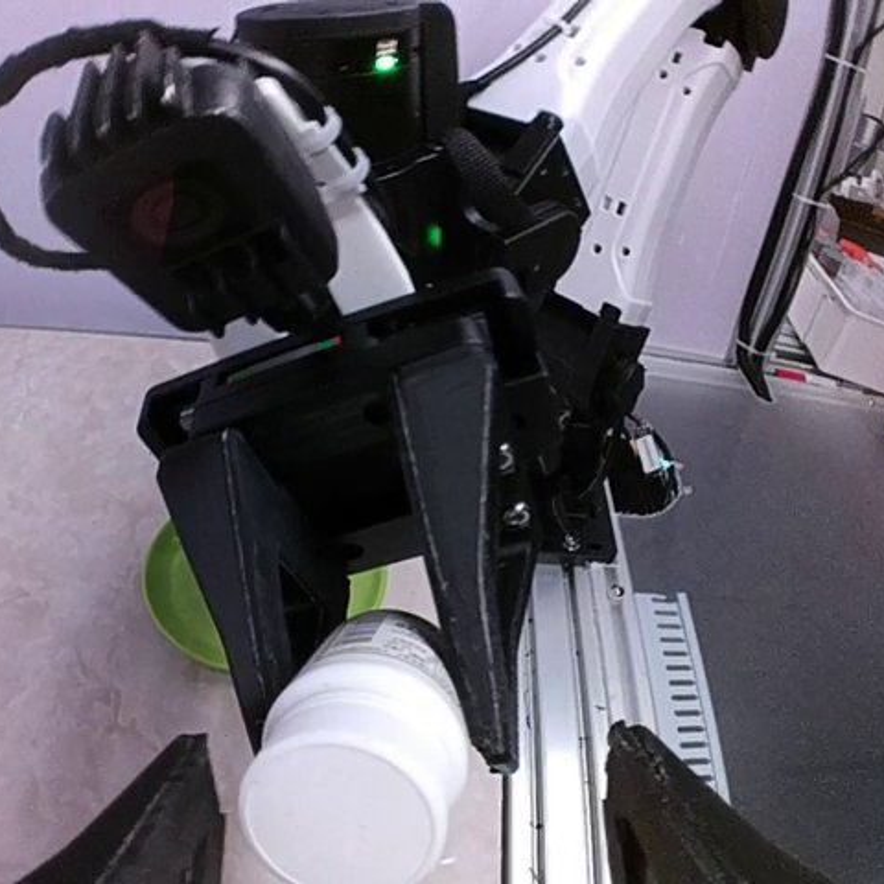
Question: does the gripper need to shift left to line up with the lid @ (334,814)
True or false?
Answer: True

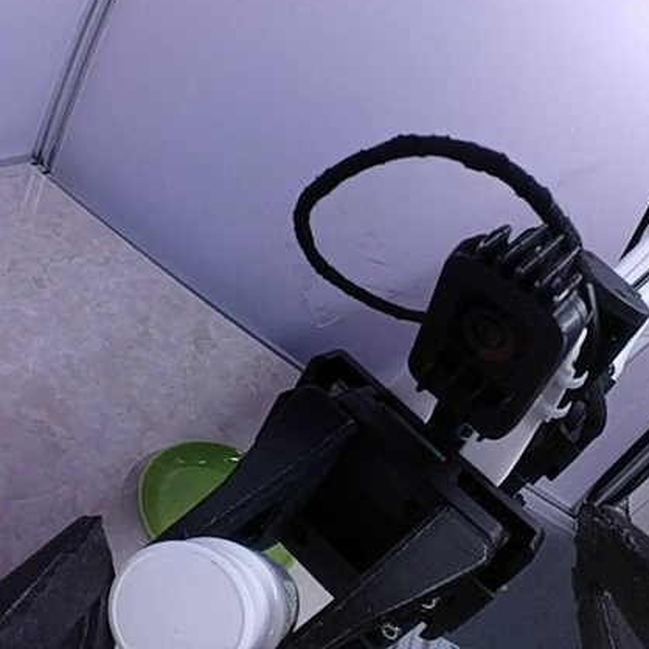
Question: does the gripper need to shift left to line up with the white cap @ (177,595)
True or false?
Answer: True

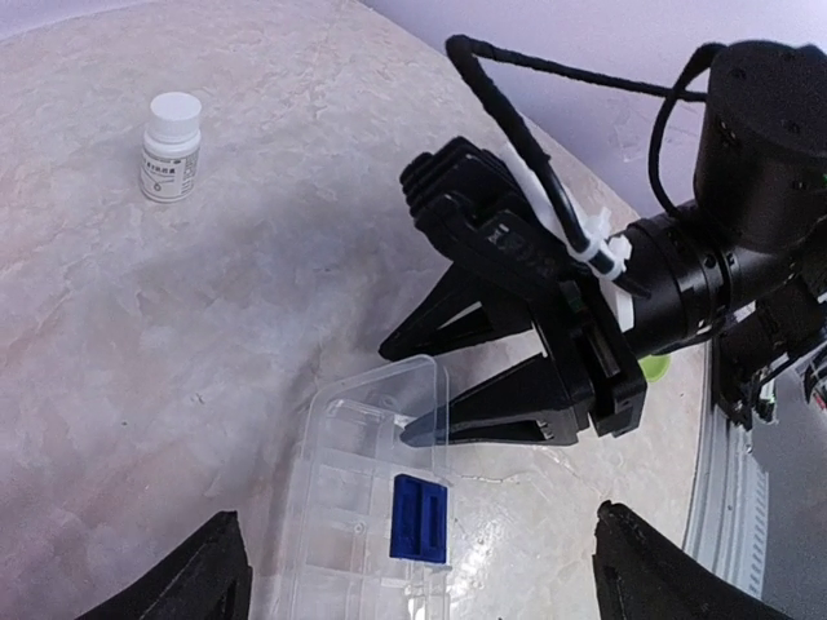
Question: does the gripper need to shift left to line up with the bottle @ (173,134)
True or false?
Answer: True

